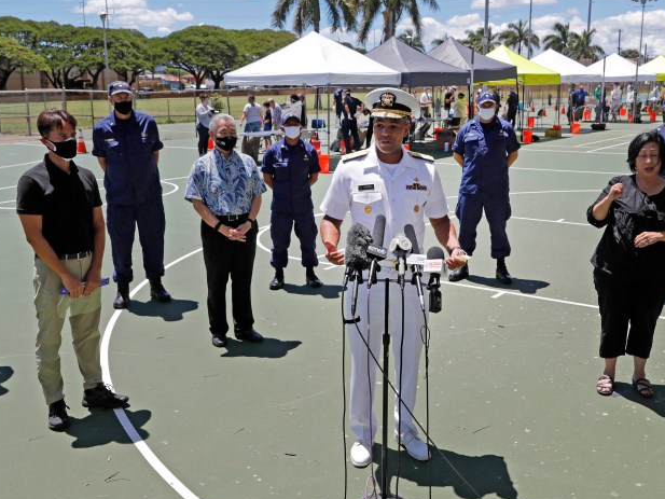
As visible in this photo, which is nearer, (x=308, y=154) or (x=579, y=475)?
(x=579, y=475)

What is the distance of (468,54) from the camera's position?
24.1m

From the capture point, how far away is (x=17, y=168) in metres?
20.0

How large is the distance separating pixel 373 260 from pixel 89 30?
8134 centimetres

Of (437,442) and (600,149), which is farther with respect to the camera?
(600,149)

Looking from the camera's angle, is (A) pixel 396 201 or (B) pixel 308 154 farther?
(B) pixel 308 154

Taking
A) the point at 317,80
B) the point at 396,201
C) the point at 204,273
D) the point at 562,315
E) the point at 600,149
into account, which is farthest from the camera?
the point at 600,149

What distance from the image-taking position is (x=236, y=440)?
4.70m

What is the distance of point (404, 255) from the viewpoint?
3.35m

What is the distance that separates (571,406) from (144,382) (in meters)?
3.33

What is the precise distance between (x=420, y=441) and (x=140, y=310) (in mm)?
3975

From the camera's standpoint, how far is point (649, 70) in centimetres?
3920

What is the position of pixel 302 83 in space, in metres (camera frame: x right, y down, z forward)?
(-0.81, -4.49, 18.76)

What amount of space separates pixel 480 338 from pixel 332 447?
2340 millimetres

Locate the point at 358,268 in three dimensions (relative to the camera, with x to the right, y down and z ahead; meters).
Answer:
(0.13, 0.09, 3.36)

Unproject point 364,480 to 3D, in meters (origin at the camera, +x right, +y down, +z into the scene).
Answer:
(0.20, 1.39, 4.19)

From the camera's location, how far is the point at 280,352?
245 inches

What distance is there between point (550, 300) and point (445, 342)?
1766 mm

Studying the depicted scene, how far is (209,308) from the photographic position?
20.9ft

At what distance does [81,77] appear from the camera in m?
79.0

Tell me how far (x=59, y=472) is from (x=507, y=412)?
9.88 feet

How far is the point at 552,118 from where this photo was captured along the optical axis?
43005 mm

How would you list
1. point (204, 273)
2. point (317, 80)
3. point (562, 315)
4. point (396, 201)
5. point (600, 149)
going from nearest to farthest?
point (396, 201) → point (562, 315) → point (204, 273) → point (317, 80) → point (600, 149)
